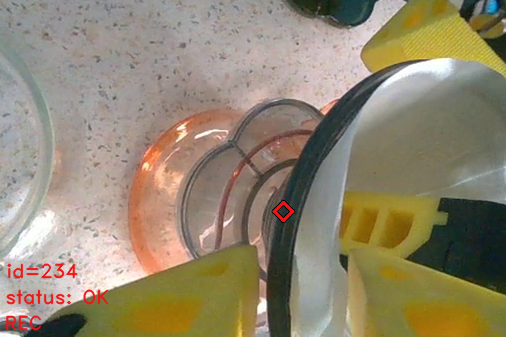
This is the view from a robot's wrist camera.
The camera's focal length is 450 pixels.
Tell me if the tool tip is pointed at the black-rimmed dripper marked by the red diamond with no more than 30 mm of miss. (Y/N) Y.
